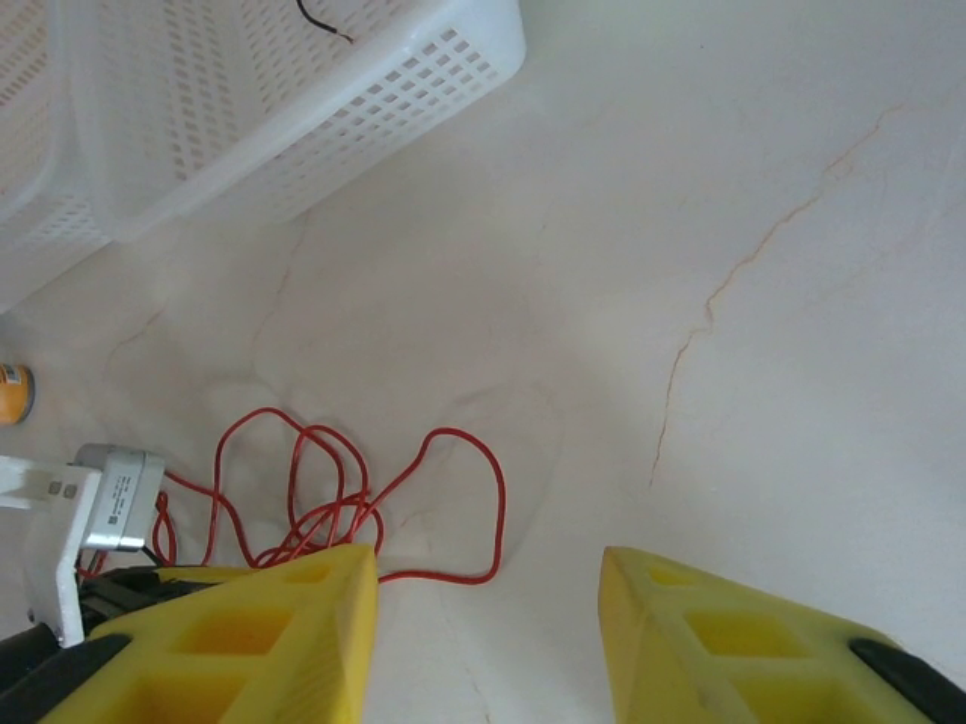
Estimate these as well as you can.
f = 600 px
Q: Which way should I jog the tool to line it up with the basket seen at x=222, y=109, left or right?
A: left
Q: Gripper-frame vertical error to the basket seen at x=222, y=109? Round it.
A: 5 cm up
